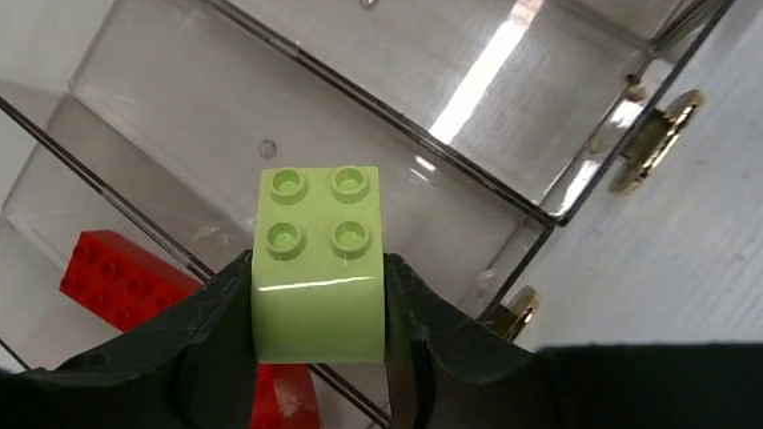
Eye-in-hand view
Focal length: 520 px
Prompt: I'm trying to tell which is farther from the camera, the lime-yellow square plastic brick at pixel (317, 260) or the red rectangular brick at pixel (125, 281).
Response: red rectangular brick

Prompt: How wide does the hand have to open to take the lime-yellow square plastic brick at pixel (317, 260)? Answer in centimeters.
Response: 3.1

